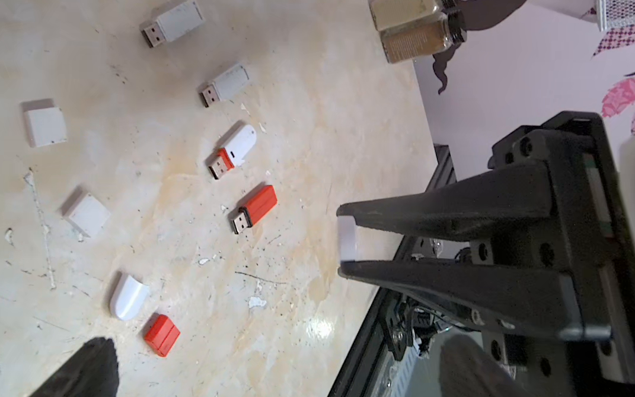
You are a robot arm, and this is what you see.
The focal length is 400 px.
Q1. From the camera, how far is point (581, 27), in centimetres? Roughly is fine.
A1. Approx. 63 centimeters.

Q2. Estimate how far from the lens point (350, 268) is. (Unit: centimetres) Roughly is fine.
A2. Approx. 17 centimeters.

Q3. Is point (50, 19) more than 40 centimeters from where the picture was taken?
A3. No.

Q4. what depth is point (600, 141) at
(Unit: centimetres) Roughly is fine.
A4. Approx. 17 centimeters.

Q5. How far away does point (290, 0) sit from the point where this was shot, in centimetres? Roughly is fine.
A5. Approx. 38 centimeters.

